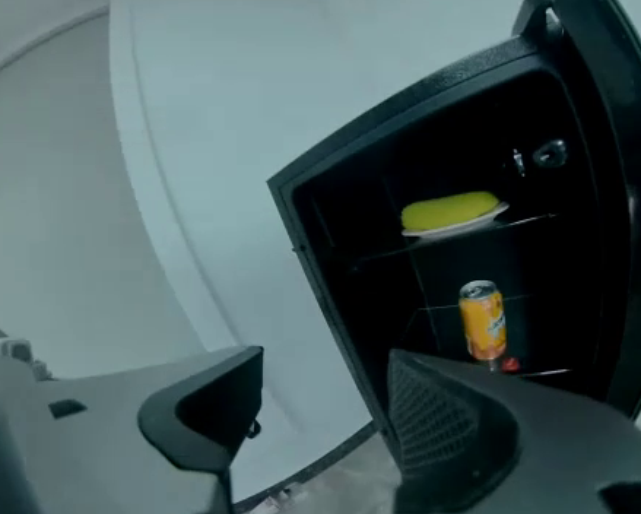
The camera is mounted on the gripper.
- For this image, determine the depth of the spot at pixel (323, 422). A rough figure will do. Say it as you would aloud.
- Seven hundred seventy-six millimetres
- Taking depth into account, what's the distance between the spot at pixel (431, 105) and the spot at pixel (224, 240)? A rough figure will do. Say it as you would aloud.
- Six hundred thirty-seven millimetres
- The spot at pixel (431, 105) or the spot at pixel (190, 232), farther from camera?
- The spot at pixel (190, 232)
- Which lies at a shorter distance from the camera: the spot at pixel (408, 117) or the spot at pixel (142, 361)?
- The spot at pixel (408, 117)
